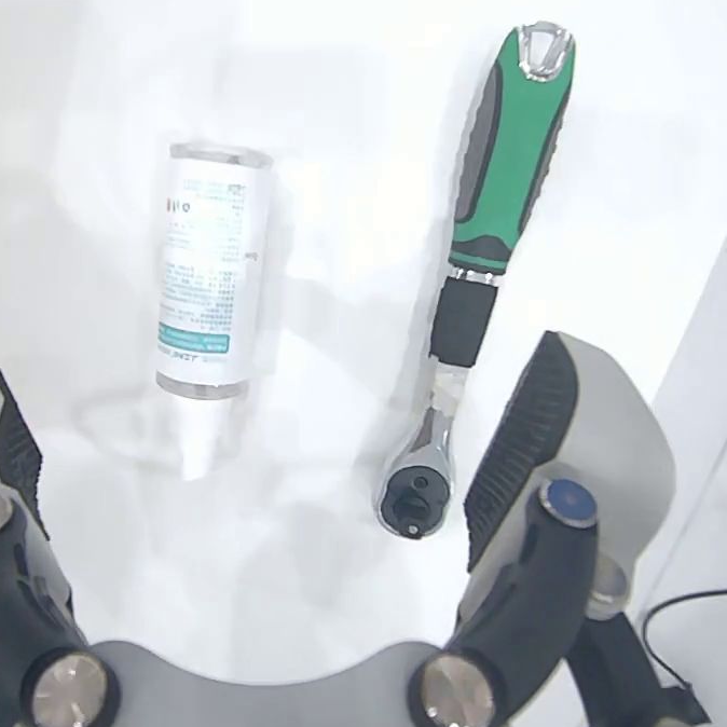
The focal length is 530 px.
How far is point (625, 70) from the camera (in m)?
0.19
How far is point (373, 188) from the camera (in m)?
0.21
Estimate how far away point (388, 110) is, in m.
0.21
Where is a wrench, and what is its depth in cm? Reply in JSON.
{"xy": [501, 222], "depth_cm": 18.8}
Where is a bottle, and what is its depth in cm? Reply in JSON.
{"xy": [209, 269], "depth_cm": 19.4}
